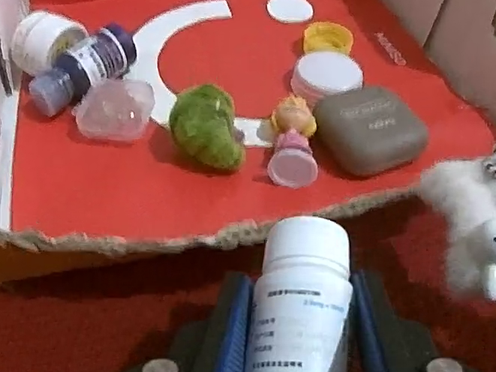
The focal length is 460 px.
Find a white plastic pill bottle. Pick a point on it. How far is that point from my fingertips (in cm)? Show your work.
Where the fingertips would meet: pixel (300, 286), depth ≈ 13.1 cm
White plastic pill bottle: pixel (305, 308), depth ≈ 10.8 cm
Ahead = object depth - fingertip depth = 10.8 - 13.1 = -2.3 cm
Right of the fingertips ≈ 0.1 cm
Down from the fingertips ≈ -0.1 cm
Straight-line distance = √(ahead² + right² + down²) = √((-2.3)² + 0.1² + (-0.1)²) = 2.3 cm
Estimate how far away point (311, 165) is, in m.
0.207
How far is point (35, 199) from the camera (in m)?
0.186
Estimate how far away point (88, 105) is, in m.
0.206
